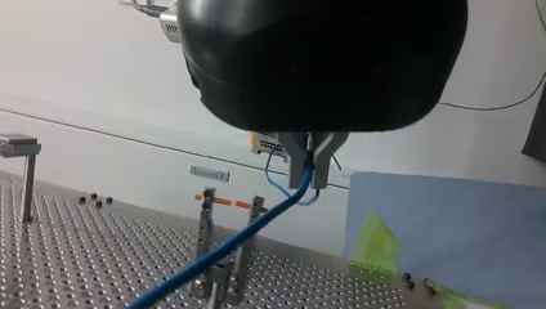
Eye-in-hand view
Which one is closer up, the surface at (5,201) or the post at (205,223)?
Options: the post at (205,223) | the surface at (5,201)
Answer: the post at (205,223)
How far back from the lens is the surface at (401,131)?
Options: 117.5 centimetres | 180.6 centimetres | 76.4 centimetres
Answer: 117.5 centimetres
Guess how far the surface at (106,98) is from the lens.
Options: 141.9 centimetres | 94.5 centimetres
Answer: 141.9 centimetres
What's the depth of the surface at (493,67) in this frame?
Options: 23.2 centimetres | 50.7 centimetres | 110.8 centimetres
Answer: 110.8 centimetres
What's the depth to the surface at (338,222)?
Options: 107.5 centimetres | 195.9 centimetres | 357.0 centimetres
Answer: 107.5 centimetres
